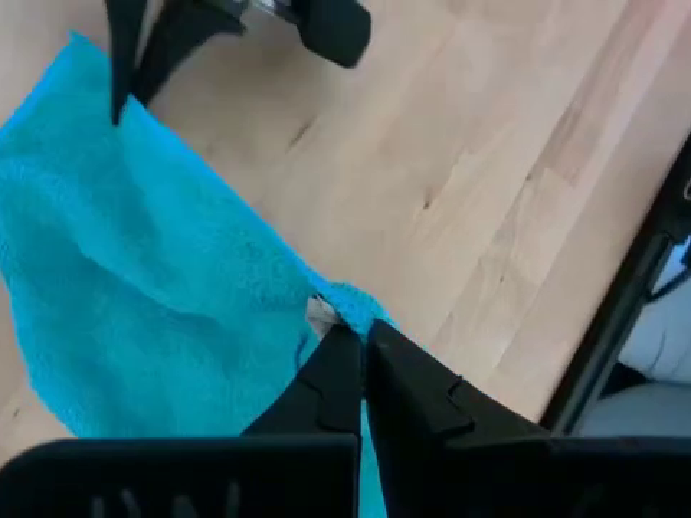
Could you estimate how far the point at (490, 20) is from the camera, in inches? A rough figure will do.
Estimated at 12 in.
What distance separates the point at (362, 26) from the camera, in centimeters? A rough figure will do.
That's 23 cm.
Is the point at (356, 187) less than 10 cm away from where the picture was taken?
No.
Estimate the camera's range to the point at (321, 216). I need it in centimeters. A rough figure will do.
That's 28 cm.
